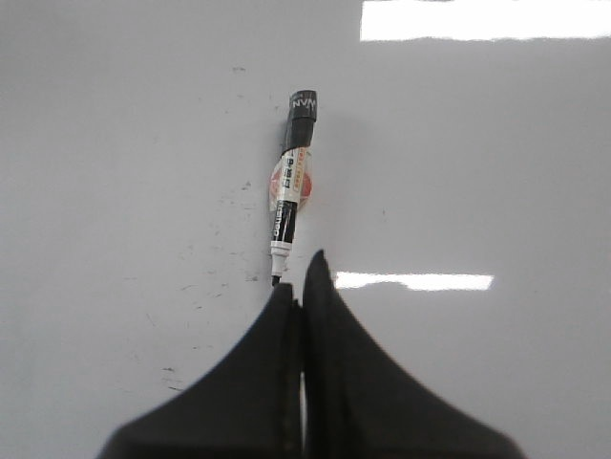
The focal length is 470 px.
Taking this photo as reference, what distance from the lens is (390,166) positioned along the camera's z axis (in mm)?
347

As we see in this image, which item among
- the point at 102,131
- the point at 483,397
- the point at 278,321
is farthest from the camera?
the point at 102,131

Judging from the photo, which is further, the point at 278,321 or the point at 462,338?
the point at 462,338

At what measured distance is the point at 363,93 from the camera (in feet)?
1.173

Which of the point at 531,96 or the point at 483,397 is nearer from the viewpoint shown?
the point at 483,397

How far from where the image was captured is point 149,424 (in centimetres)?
6.0

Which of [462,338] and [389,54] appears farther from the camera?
[389,54]

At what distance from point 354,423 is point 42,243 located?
334 millimetres

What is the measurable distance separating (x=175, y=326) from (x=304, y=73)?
0.208 metres

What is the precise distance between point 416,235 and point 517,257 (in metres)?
0.072

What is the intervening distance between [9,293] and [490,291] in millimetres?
335

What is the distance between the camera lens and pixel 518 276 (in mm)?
331

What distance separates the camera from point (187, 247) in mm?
334

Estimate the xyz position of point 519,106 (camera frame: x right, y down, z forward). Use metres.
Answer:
(0.161, -0.076, 0.355)

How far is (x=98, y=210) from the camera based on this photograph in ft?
1.114

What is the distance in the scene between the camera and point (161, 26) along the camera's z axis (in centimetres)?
36.9

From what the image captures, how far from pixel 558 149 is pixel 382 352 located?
0.321 meters

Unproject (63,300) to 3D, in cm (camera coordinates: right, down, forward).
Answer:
(-16.8, 6.4, 32.6)

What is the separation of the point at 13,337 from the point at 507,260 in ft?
1.133

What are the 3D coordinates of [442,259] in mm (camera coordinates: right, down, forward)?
(97, 36, 333)

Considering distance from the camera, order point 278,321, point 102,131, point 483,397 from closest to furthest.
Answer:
1. point 278,321
2. point 483,397
3. point 102,131

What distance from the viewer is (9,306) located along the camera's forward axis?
1.068 ft

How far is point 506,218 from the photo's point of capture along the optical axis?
0.339 m
